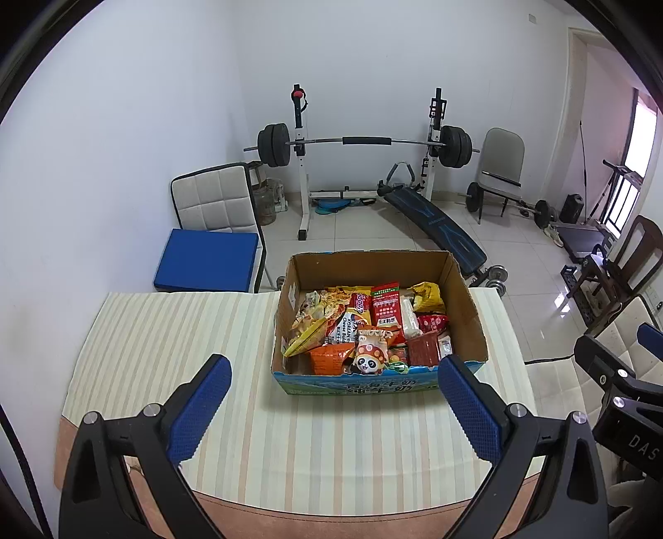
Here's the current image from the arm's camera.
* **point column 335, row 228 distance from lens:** 191.8 cm
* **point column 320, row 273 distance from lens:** 52.5 cm
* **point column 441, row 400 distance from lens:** 38.7 cm
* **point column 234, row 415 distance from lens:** 38.2 cm
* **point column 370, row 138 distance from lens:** 148.9 cm
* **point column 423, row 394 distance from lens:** 39.9 cm
